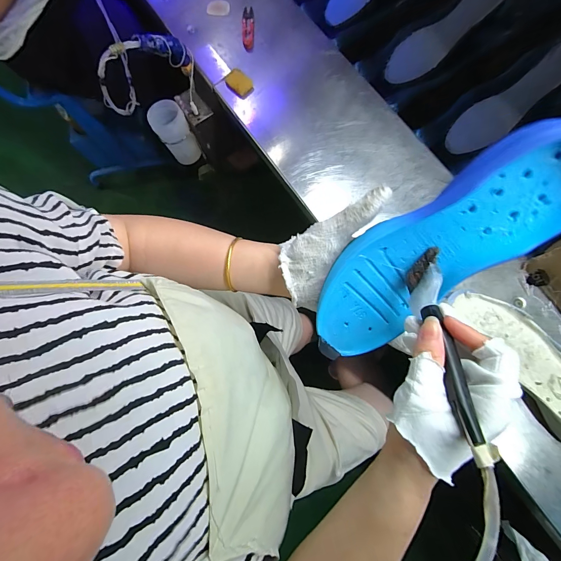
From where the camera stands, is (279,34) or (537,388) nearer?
(537,388)

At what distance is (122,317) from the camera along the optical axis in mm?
181

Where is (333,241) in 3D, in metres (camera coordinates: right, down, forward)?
(0.049, -0.036, 0.289)

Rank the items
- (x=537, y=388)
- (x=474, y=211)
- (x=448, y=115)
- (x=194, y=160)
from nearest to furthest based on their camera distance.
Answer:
(x=474, y=211), (x=537, y=388), (x=448, y=115), (x=194, y=160)

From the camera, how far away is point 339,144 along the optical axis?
562 mm

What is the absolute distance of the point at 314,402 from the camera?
1.917ft

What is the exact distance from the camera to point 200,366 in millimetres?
211

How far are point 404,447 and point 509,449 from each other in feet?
1.216

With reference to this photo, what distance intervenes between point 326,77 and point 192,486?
671mm

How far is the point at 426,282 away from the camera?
0.266 m

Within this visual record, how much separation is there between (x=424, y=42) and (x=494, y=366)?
26.02 inches

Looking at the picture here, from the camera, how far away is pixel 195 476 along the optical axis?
168mm

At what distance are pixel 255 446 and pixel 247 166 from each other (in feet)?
4.008

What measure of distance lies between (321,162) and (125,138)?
3.196 feet

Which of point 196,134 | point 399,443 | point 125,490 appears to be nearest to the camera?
point 125,490

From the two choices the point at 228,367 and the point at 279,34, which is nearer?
the point at 228,367

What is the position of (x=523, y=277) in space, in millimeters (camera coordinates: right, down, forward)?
(388, -5, 500)

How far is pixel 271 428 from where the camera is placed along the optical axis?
10.17 inches

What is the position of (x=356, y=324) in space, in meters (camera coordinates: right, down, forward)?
(0.075, 0.043, 0.311)

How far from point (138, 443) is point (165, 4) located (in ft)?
2.839

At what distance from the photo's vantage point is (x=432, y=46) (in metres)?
0.597

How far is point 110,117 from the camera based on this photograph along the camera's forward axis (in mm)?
1103

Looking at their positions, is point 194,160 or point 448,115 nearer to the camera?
point 448,115
